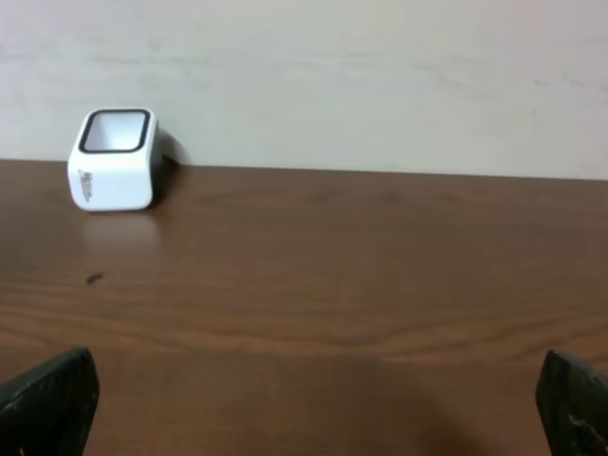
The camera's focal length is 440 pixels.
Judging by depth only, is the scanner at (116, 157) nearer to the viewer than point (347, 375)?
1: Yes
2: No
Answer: 2
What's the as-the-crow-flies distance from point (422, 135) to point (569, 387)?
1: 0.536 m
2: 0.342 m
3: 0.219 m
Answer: 1
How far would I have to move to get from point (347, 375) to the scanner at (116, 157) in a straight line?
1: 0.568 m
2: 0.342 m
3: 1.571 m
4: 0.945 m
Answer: 2
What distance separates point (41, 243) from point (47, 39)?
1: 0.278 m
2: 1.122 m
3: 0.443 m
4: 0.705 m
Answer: 1
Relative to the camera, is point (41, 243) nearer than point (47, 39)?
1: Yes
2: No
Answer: 1
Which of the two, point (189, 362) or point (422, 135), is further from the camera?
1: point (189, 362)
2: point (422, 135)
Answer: 2
